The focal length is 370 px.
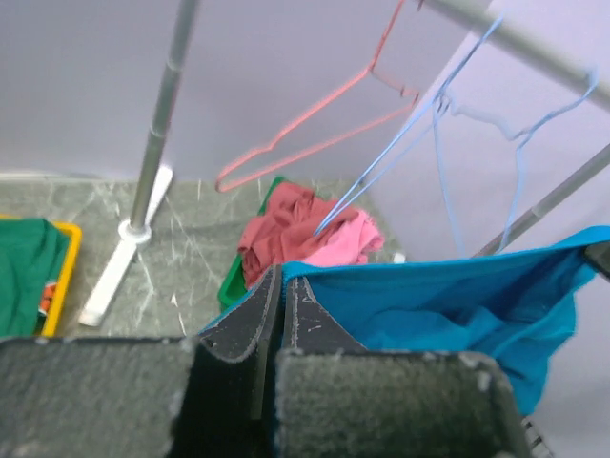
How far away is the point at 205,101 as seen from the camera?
712 millimetres

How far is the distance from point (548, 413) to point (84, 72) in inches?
42.02

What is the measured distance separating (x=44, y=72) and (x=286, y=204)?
1.520 ft

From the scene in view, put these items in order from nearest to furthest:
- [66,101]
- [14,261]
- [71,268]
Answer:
[14,261], [71,268], [66,101]

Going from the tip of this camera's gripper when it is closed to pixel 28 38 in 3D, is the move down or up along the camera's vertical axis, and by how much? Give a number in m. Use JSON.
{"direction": "up", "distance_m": 0.290}

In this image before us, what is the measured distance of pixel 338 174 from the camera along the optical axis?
1.059 meters

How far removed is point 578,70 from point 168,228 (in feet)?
2.207

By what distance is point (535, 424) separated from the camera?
2.558ft

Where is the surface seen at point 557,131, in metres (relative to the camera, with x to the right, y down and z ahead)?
(0.479, -0.189, 0.698)

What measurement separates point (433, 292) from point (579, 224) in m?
0.657

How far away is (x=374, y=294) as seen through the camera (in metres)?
0.173

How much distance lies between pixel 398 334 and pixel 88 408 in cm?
18.5

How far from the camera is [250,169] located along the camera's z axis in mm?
898

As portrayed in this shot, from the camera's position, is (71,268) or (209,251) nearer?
(71,268)

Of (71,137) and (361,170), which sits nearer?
(71,137)

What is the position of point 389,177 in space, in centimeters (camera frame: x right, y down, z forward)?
(24.1, -15.0, 104.9)

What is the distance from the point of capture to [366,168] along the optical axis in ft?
3.589

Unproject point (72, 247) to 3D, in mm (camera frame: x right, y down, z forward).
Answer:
(-351, 25, 563)

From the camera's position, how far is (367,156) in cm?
104.4

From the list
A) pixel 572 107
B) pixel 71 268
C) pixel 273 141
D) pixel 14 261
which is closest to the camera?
pixel 14 261

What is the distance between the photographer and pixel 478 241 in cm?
84.4

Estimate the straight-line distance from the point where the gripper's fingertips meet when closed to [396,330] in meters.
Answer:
0.081

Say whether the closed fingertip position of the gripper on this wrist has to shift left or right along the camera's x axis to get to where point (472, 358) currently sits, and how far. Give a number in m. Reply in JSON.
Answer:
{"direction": "right", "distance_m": 0.021}

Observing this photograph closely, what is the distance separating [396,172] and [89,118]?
737 millimetres

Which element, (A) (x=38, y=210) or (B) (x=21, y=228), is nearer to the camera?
(B) (x=21, y=228)

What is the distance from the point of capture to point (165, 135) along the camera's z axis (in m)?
0.518

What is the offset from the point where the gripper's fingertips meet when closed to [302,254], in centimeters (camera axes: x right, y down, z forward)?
(0.4, 2.6, 56.0)
